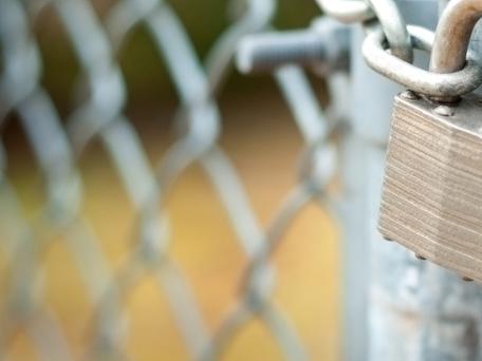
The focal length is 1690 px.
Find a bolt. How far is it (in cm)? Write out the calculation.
Pixel: (296, 49)
Endpoints: (236, 56), (349, 42)
Span in the image = sqrt((349 - 236)**2 + (56 - 42)**2) = 114 px
Real span ~ 3.4 cm
Distance = focal length * real span / span in the image = 1690 * 3.4 / 114 = 50.4 cm
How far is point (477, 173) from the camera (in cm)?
33.8
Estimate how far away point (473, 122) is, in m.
0.342
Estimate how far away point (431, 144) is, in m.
0.345
